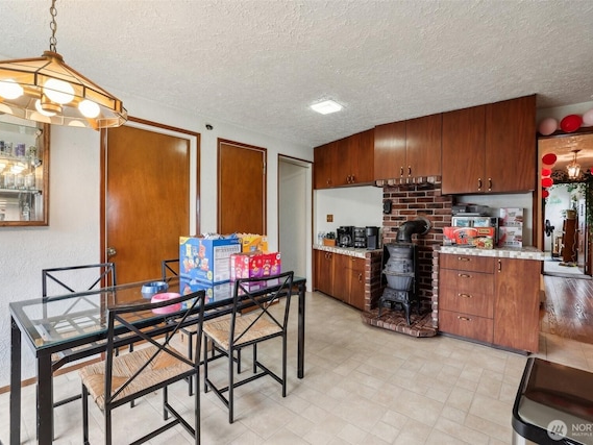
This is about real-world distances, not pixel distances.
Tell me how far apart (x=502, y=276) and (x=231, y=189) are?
305 centimetres

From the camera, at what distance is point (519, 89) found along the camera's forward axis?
2499 mm

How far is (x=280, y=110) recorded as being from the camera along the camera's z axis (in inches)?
125

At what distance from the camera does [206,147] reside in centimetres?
342

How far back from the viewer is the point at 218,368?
2.47m

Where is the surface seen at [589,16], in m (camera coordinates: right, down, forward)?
(1.64, -1.15, 1.57)

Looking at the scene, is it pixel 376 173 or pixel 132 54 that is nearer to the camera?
pixel 132 54

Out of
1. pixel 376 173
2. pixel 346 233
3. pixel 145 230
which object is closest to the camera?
pixel 145 230

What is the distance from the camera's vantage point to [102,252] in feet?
8.86

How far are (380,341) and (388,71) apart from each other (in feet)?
8.13

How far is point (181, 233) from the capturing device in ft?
10.7

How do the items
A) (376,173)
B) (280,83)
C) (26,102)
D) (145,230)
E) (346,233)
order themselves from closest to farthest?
(26,102) < (280,83) < (145,230) < (376,173) < (346,233)

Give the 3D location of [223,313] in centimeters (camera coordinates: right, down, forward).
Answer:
(-46, 57, 188)

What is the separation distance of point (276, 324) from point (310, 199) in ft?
9.78

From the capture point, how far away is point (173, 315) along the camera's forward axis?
4.75 ft

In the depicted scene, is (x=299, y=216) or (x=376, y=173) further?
(x=299, y=216)

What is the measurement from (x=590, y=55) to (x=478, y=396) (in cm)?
251

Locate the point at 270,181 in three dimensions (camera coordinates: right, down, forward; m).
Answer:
(-0.35, -0.57, 4.14)

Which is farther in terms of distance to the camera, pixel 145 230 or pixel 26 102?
pixel 145 230

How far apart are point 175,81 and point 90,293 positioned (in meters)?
1.76

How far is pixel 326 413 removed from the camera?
74.5 inches

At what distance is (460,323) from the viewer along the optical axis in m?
2.90

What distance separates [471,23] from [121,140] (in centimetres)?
291
